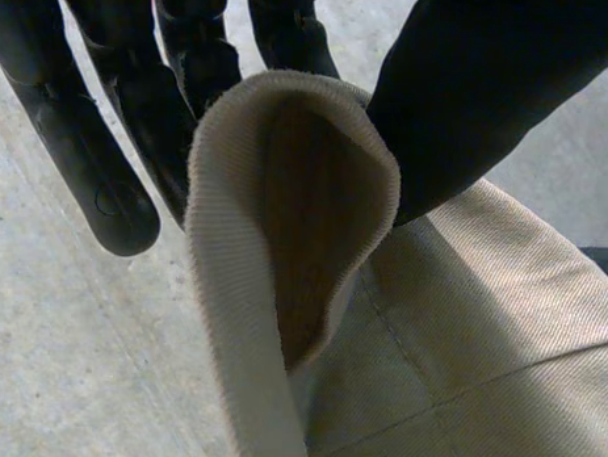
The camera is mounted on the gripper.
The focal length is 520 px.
the depth at the surface at (x=9, y=348)?
Options: 0.637 m | 0.997 m
0.637 m

Compare the surface at (x=374, y=62) with the surface at (x=50, y=315): which one is closer to the camera?
Options: the surface at (x=374, y=62) | the surface at (x=50, y=315)
the surface at (x=50, y=315)

Estimate the camera's range to the surface at (x=28, y=191).
Options: 0.687 m | 1.290 m | 0.366 m
0.687 m

Depth reading at the surface at (x=166, y=258)?
Options: 0.425 m | 1.376 m | 0.765 m
0.765 m

Kindly provide the distance between the surface at (x=28, y=191) and the surface at (x=50, y=315).
Options: 0.125 m | 0.176 m | 0.249 m
0.176 m

